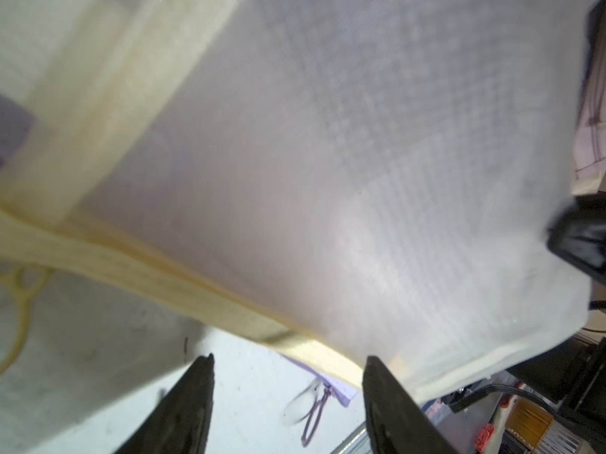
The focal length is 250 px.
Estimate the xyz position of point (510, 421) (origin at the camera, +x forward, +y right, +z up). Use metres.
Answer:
(0.547, 0.423, -0.374)

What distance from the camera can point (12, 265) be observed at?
0.194 ft

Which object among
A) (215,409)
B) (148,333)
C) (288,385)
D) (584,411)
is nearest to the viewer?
(148,333)

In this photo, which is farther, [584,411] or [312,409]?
[584,411]

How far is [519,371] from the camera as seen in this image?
265 mm

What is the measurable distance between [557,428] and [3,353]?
78.4 centimetres

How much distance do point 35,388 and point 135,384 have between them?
1.07 inches

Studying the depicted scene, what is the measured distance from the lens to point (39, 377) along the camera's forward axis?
0.232 feet

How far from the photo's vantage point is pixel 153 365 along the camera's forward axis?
0.292 feet

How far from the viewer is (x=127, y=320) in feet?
0.260

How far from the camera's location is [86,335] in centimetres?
7.4

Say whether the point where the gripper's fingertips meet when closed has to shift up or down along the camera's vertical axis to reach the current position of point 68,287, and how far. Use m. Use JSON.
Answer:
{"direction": "up", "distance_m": 0.034}

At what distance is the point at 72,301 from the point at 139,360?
0.030m

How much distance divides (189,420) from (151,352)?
0.028m

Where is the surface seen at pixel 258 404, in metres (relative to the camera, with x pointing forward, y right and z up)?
(0.127, -0.023, -0.084)

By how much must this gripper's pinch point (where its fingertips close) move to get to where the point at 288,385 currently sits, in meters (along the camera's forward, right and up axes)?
(0.040, -0.003, -0.029)

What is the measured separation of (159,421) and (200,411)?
2.1cm

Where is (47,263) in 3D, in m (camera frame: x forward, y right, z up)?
(0.063, -0.067, -0.009)

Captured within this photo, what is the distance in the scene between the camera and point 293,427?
15.1 centimetres

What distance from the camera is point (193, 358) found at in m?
0.097

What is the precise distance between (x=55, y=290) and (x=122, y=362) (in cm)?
3.2

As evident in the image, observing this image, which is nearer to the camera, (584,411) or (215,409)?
(215,409)

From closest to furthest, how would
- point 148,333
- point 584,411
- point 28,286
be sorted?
1. point 28,286
2. point 148,333
3. point 584,411

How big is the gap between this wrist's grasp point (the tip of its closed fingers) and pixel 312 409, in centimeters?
8.3

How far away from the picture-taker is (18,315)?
0.063 metres

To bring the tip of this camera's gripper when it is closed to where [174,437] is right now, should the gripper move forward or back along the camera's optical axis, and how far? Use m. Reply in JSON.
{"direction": "back", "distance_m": 0.031}

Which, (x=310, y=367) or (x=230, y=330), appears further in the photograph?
(x=310, y=367)
